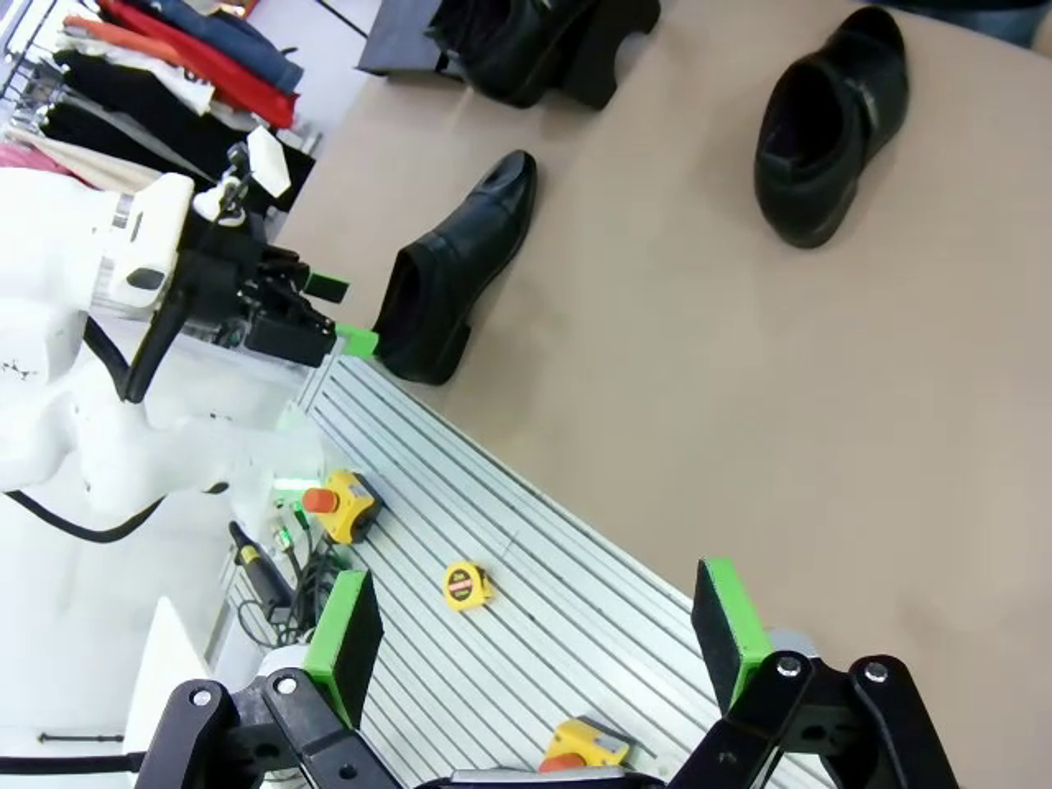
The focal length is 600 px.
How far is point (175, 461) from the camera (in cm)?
70.7
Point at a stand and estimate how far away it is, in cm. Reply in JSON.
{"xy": [400, 50], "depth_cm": 72.8}
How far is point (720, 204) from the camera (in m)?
0.497
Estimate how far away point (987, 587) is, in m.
0.317
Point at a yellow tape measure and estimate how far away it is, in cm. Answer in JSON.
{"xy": [467, 585], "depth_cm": 70.8}
